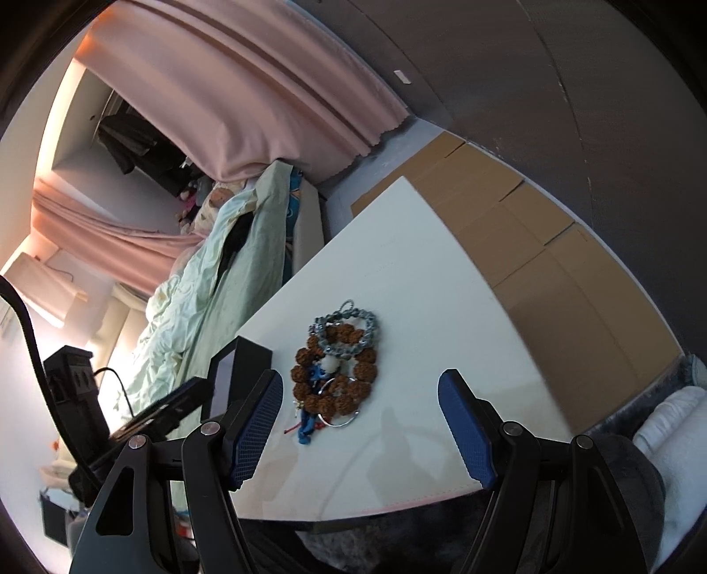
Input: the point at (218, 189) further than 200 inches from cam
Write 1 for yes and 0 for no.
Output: 0
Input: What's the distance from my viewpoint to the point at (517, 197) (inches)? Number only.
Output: 28.0
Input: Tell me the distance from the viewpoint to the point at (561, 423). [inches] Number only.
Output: 4.4
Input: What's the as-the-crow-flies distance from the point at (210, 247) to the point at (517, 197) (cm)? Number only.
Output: 110.8
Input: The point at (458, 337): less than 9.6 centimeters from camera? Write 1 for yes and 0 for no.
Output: 0
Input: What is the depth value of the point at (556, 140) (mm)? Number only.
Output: 399
